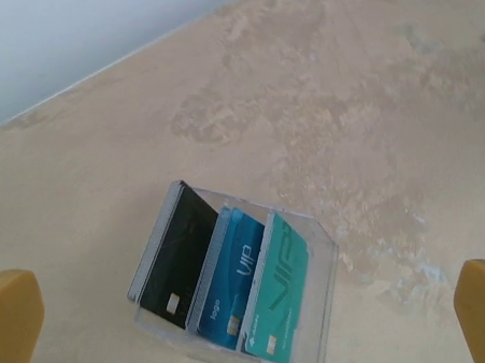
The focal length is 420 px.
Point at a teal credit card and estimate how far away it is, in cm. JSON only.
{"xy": [269, 338], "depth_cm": 26.9}
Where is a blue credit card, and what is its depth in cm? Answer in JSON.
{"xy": [233, 276], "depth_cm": 28.3}
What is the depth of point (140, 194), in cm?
39.6
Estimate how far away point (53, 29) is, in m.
0.527
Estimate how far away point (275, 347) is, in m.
0.272
